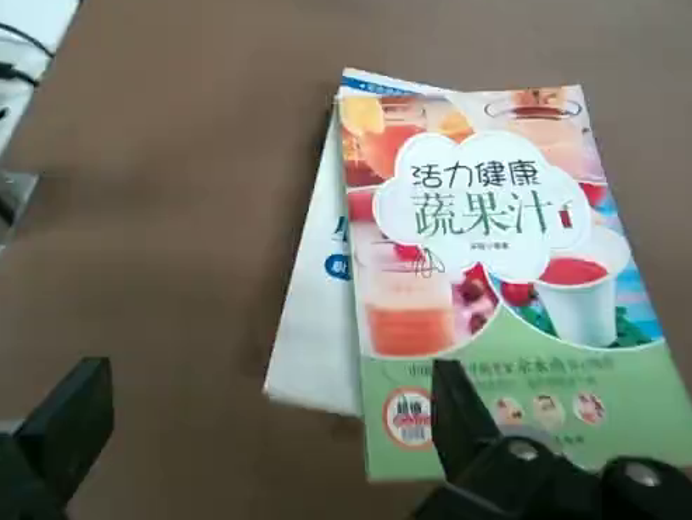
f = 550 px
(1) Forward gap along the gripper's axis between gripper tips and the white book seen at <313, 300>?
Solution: The white book seen at <313, 300>: 17.0 centimeters.
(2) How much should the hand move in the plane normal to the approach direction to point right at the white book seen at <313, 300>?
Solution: The gripper should go 1.0 centimeters to the right and 3.7 centimeters down.
